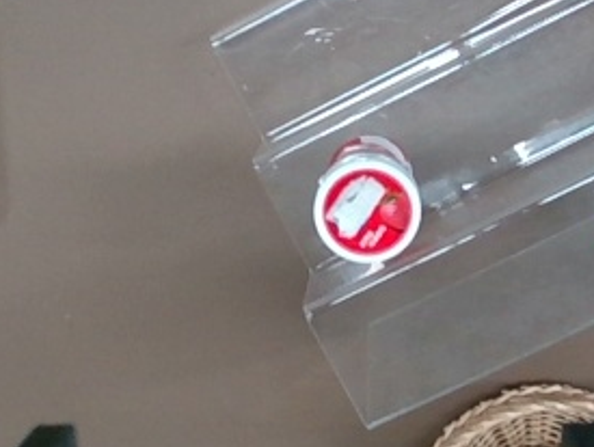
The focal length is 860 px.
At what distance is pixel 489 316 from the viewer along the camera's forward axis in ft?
1.73

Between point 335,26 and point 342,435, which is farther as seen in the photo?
point 342,435

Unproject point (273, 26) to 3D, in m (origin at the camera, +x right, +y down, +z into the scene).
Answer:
(-0.016, -0.129, 0.558)

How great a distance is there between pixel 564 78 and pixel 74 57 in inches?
12.90

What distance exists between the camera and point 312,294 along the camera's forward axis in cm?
51.9

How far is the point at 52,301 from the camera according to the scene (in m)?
0.63

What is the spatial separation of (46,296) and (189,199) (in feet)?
0.41

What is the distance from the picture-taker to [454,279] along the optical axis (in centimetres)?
58.9

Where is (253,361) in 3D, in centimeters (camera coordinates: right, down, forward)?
(-3.0, 9.8, 63.0)

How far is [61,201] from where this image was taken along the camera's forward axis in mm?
609

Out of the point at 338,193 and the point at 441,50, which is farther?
the point at 441,50

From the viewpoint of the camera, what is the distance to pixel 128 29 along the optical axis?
1.877 ft

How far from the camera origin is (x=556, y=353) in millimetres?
607

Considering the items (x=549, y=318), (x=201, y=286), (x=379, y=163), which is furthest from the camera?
(x=201, y=286)

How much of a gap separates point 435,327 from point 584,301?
9.9cm

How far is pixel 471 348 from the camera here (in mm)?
517

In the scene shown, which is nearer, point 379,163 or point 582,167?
point 379,163

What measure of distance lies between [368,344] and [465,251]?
9.2 centimetres

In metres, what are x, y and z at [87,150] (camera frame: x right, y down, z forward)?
(-0.142, -0.051, 0.598)

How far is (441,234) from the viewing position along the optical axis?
1.896ft

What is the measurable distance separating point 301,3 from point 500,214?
0.19 m

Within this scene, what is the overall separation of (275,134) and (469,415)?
0.24 meters

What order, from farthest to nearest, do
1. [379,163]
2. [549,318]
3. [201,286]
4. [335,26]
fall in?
[201,286], [335,26], [549,318], [379,163]
